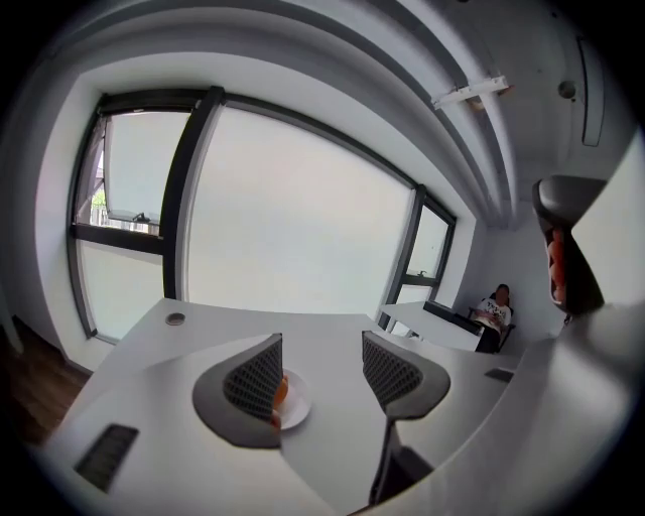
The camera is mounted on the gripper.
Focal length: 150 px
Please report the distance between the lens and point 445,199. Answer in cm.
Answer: 118.1cm
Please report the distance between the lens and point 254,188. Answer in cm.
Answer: 74.1cm
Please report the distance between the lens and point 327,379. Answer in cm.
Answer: 33.0cm
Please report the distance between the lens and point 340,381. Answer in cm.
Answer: 33.1cm
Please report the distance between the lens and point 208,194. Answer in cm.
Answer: 64.8cm
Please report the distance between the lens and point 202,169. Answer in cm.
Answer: 59.6cm
